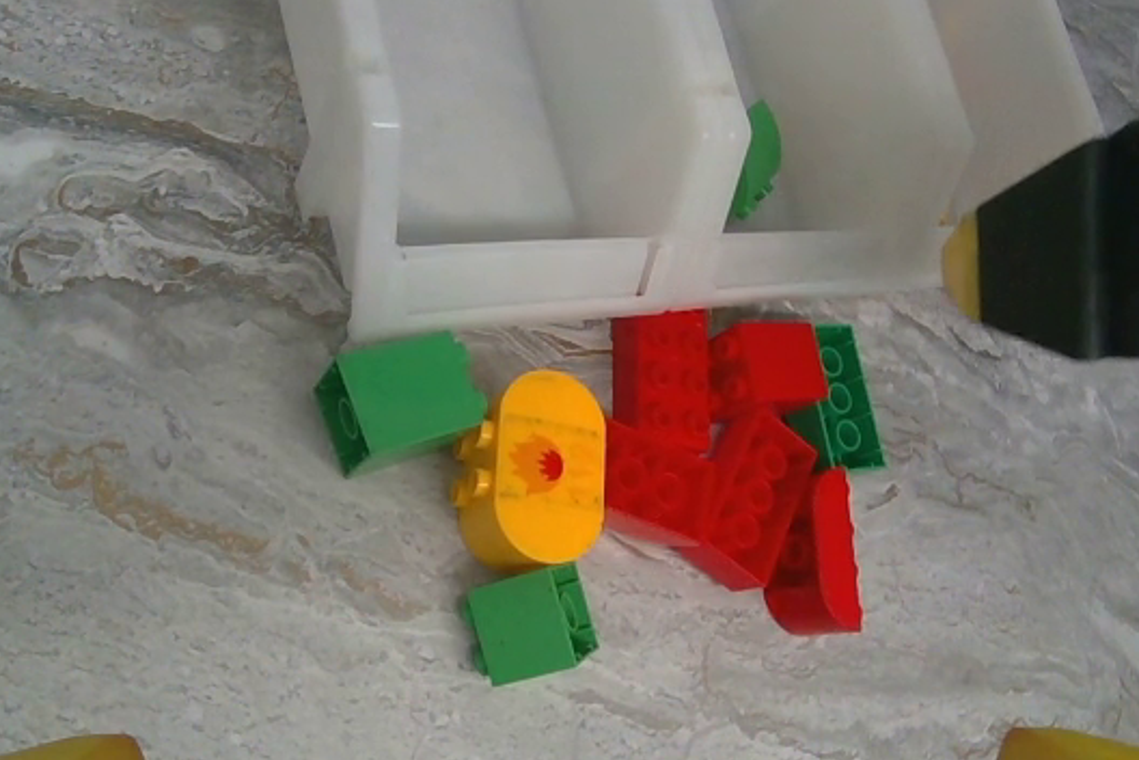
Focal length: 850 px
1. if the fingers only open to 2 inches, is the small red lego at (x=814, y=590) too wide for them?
no
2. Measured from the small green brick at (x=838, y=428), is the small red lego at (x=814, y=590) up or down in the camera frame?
down
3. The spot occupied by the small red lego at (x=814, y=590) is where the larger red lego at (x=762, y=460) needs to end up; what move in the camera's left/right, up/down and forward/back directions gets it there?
right by 0.7 inches / down by 1.9 inches / back by 0.3 inches
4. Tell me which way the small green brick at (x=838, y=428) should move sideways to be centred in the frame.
left
